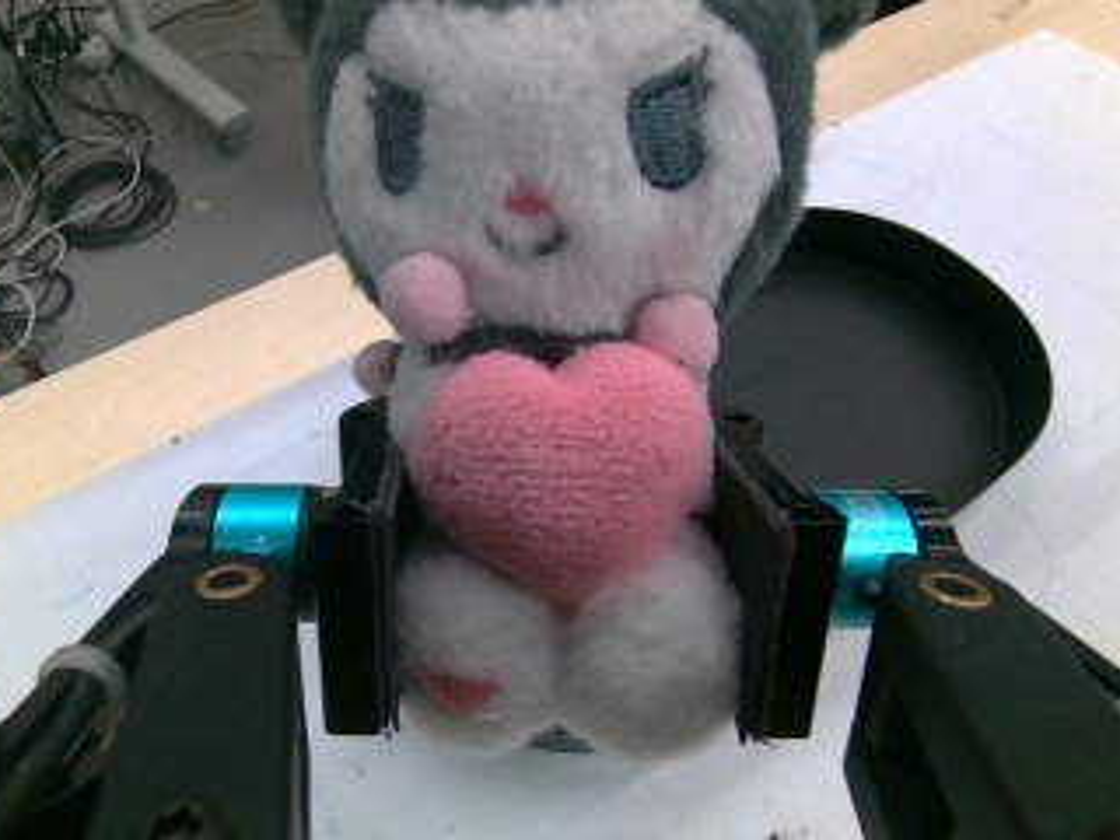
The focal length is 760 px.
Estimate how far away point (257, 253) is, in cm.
130.2
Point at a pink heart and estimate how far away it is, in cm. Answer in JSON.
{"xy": [558, 474], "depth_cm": 5.9}
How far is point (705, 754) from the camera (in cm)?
25.1
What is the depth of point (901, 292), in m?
0.360
